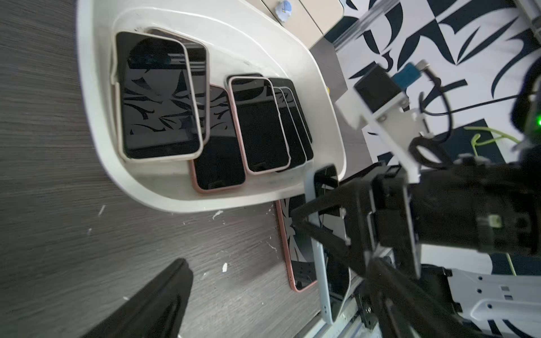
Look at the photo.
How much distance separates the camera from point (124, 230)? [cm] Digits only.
18.0
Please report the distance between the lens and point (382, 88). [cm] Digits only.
15.1
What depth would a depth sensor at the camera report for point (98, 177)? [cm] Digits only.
17.9
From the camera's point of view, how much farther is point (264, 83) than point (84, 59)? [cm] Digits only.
20.4
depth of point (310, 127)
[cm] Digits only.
38.1
